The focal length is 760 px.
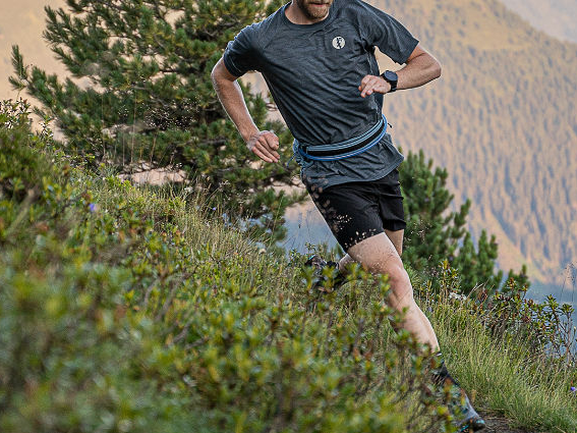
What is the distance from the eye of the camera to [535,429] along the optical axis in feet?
15.5

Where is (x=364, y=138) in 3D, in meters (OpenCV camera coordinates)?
(0.43, -0.45, 4.27)

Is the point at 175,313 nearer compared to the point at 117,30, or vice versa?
the point at 175,313

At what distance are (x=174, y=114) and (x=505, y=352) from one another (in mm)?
8995

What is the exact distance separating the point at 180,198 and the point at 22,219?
143 inches

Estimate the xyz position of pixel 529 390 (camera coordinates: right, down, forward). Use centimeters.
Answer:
(163, 118, 501)

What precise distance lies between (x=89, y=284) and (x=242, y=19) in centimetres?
1076

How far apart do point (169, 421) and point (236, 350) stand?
0.87ft

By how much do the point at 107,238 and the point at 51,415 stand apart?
5.84 ft

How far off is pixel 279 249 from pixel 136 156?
5.24 metres

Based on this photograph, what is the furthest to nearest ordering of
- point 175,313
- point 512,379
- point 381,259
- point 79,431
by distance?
1. point 512,379
2. point 381,259
3. point 175,313
4. point 79,431

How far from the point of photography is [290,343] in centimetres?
254

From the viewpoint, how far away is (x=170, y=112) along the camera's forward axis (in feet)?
43.5

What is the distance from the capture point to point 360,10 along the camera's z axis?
4.28 m

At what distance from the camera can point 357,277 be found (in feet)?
10.5

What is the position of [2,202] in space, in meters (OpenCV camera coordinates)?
(-1.06, -0.06, 2.99)

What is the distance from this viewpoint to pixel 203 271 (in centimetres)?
368

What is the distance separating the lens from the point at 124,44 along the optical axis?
528 inches

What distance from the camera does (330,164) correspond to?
14.0 ft

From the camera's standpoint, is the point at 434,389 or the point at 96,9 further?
the point at 96,9

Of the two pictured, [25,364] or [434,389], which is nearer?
[25,364]

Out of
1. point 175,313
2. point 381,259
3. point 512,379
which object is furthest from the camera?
point 512,379

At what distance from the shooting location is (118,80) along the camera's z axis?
12.5m
